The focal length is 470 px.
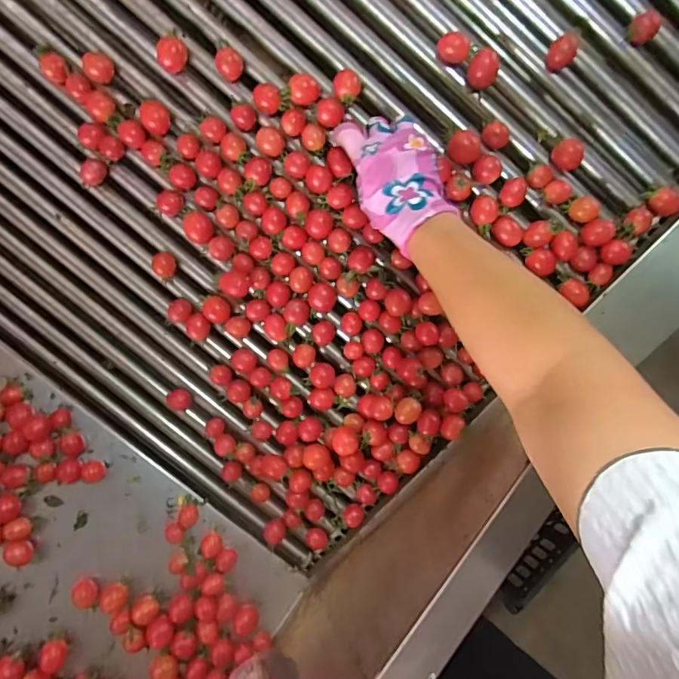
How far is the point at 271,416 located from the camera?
601 millimetres

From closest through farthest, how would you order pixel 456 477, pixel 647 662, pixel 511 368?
1. pixel 647 662
2. pixel 511 368
3. pixel 456 477

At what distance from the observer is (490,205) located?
503 millimetres

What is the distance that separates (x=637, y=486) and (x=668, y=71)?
0.481 m

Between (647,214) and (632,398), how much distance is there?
0.332m

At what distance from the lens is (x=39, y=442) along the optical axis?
549 millimetres

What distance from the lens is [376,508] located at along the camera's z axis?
609mm

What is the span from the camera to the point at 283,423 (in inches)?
23.05

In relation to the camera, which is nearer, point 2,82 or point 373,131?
point 373,131

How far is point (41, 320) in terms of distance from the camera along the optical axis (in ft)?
1.992

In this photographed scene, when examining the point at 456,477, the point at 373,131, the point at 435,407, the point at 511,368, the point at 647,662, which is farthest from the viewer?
the point at 435,407

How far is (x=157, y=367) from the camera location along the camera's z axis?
0.604 meters

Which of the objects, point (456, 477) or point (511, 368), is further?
point (456, 477)

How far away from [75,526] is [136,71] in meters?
0.535

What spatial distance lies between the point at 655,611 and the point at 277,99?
20.23 inches

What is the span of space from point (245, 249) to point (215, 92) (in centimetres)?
17.4

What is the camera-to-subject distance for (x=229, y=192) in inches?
20.83

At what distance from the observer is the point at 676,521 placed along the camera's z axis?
195 millimetres

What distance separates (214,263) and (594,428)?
17.23 inches

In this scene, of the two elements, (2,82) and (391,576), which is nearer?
(391,576)

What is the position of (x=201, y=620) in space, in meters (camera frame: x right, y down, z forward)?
(-0.166, 0.337, 0.564)

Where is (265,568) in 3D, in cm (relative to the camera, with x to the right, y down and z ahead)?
(-9.6, 29.9, 61.6)

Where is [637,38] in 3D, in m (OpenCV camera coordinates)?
(0.294, -0.298, 0.465)
